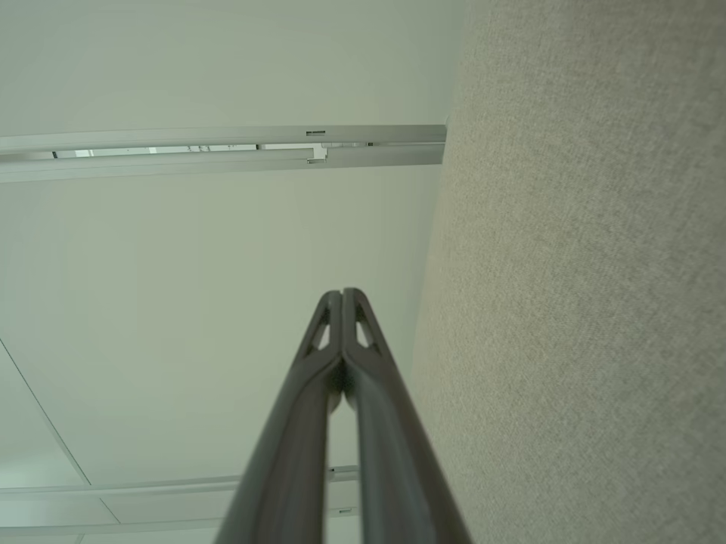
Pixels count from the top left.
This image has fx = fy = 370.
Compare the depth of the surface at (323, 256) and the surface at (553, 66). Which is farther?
the surface at (323, 256)
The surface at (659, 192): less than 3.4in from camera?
nope
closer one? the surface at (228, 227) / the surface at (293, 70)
the surface at (293, 70)
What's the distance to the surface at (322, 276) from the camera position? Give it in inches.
29.2in
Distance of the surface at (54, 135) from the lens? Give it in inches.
21.7in
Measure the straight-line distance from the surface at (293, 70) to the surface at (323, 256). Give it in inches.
12.7in
